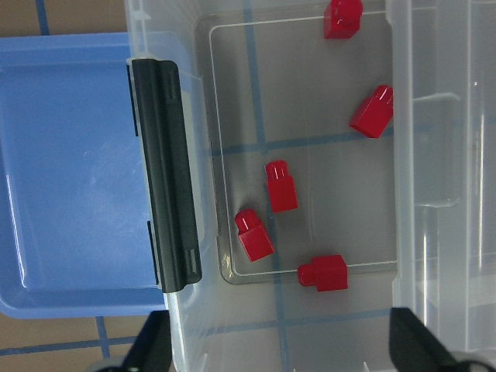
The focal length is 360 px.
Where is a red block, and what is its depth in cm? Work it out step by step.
Pixel: (373, 116)
Edges: (362, 133), (390, 87)
Size in pixels = √((390 - 362)² + (133 - 87)²) = 54 px
Real size ≈ 5.9 cm
Depth = focal length × real size / size in pixels = 360 × 5.9 / 54 = 39.3 cm
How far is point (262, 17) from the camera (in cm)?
41.1
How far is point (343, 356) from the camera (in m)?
0.481
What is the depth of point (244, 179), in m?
0.441
